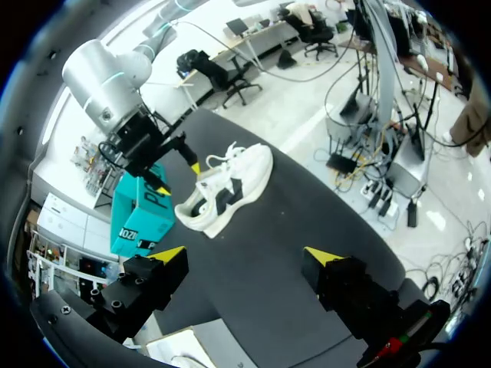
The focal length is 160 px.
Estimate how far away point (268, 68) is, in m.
2.408
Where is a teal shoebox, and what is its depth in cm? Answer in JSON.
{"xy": [142, 212], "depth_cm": 42.1}
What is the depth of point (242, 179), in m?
0.377
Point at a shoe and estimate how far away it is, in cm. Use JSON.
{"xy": [232, 184], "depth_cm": 37.3}
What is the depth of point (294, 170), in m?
0.389
